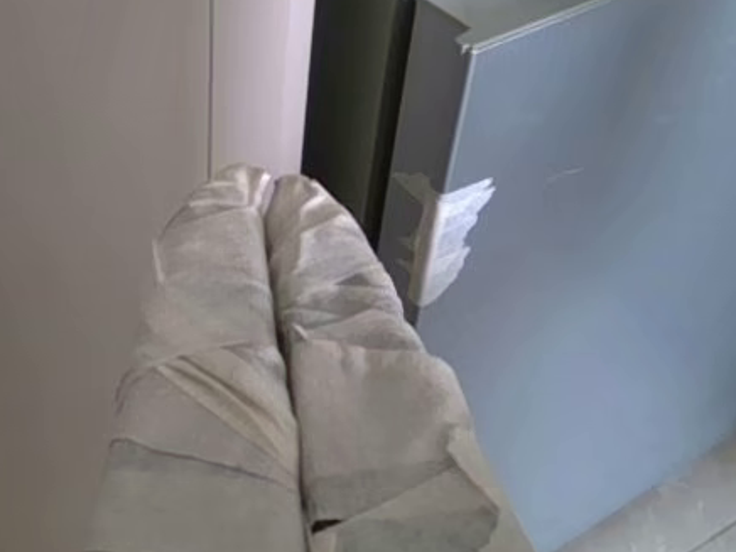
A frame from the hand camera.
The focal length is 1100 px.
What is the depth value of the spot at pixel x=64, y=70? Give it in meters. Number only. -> 0.488
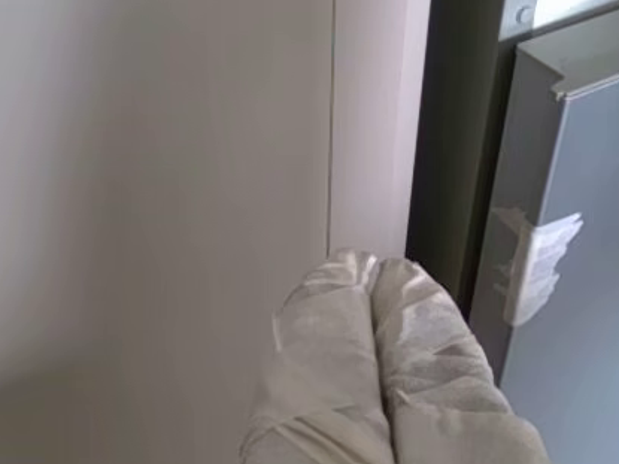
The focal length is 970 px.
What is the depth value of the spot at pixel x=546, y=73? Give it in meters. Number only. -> 0.566
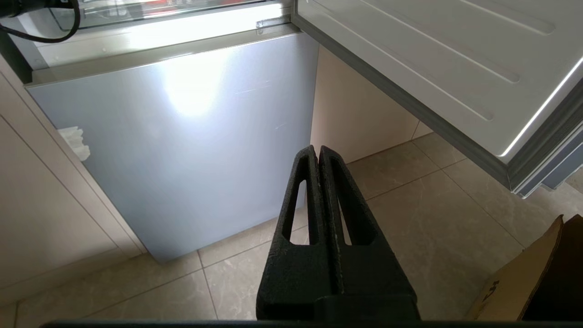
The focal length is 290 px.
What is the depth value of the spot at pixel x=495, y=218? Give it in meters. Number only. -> 1.290
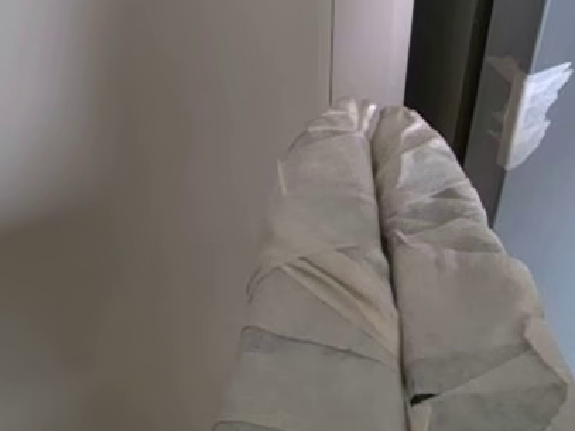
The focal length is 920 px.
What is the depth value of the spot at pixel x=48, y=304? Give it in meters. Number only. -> 0.608
